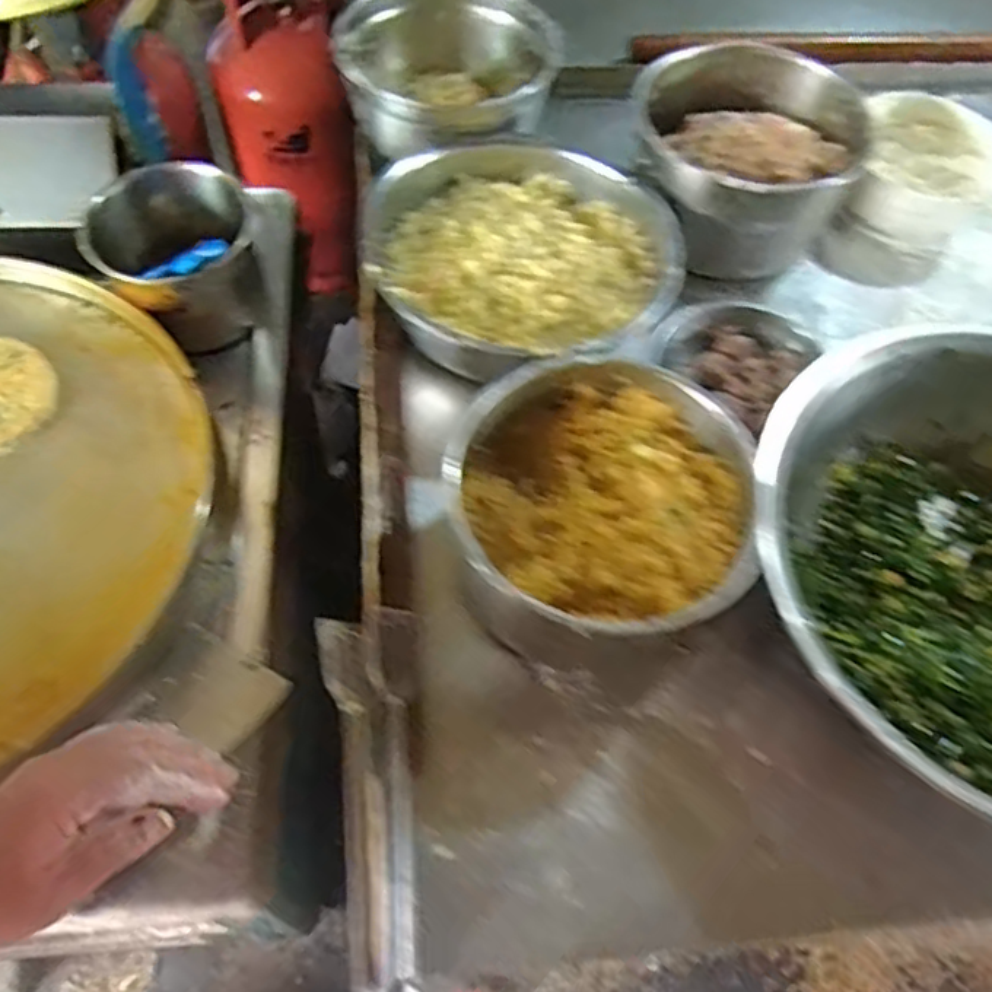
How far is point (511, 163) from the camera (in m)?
0.726
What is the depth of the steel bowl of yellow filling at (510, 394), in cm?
63.0
